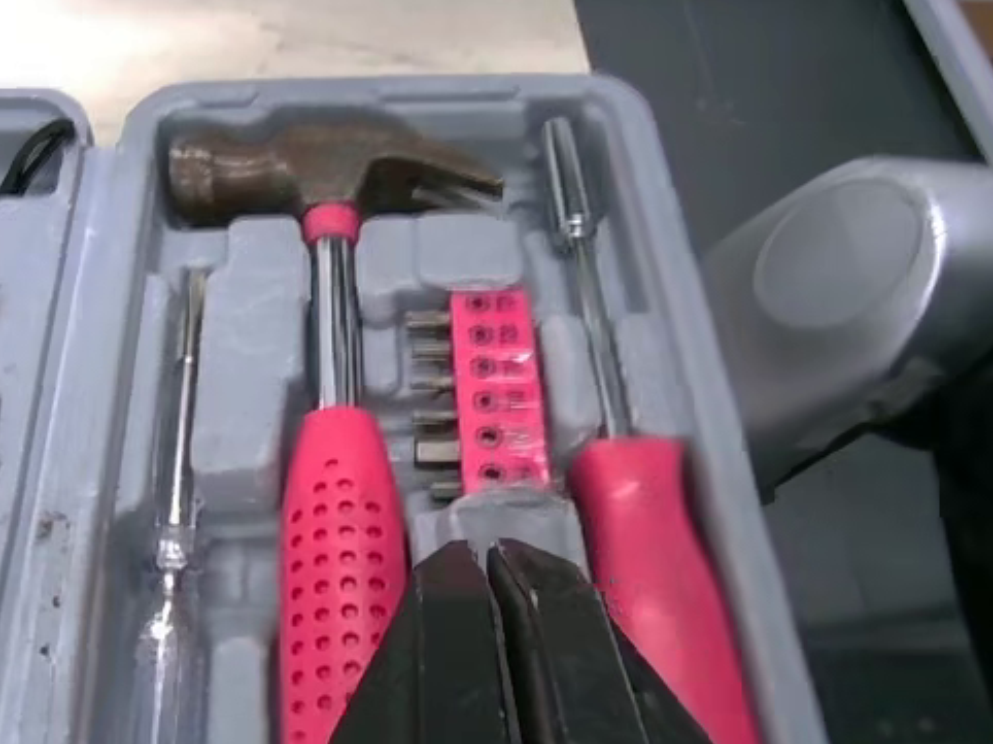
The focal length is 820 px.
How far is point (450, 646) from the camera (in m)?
0.07
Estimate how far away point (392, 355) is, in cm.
15.8
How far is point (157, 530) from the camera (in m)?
0.14
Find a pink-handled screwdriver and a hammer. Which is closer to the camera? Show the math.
Pink-handled screwdriver: pixel (656, 582), depth ~ 13.4 cm
Hammer: pixel (318, 174), depth ~ 17.1 cm
Comparison: 13.4 < 17.1
Closer: pink-handled screwdriver
